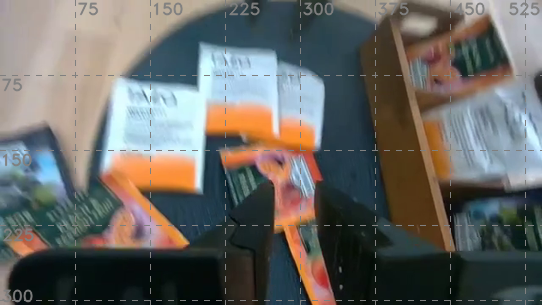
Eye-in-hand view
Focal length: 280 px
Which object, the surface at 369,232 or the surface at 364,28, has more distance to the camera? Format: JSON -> {"estimate": "surface at 364,28"}
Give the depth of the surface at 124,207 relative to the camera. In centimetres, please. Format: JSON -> {"estimate_cm": 17.7}
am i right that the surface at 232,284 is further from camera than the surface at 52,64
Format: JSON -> {"estimate": false}
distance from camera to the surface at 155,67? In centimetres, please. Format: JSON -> {"estimate_cm": 22.3}
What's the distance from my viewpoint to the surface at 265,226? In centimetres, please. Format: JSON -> {"estimate_cm": 7.2}
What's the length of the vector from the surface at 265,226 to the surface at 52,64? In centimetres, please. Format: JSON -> {"estimate_cm": 22.5}
